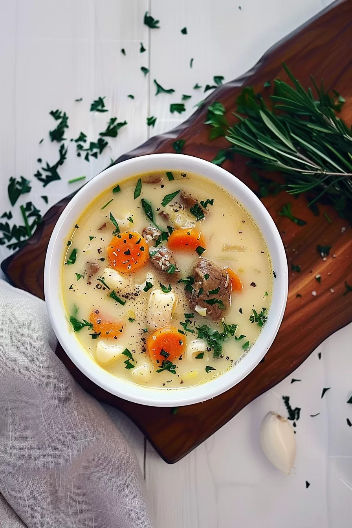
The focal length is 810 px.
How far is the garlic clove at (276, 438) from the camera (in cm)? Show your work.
Opposite edges: (278, 414), (278, 469)
True span ~ 4.0 cm
Apparent span = 469 - 414 = 55 px
Distance = focal length * true span / apparent span = 810 * 4.0 / 55 = 58.9 cm
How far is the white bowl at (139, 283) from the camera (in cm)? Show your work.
Opposite edges: (164, 153), (164, 406)
True span ~ 16.5 cm
Apparent span = 406 - 153 = 253 px
Distance = focal length * true span / apparent span = 810 * 16.5 / 253 = 52.8 cm
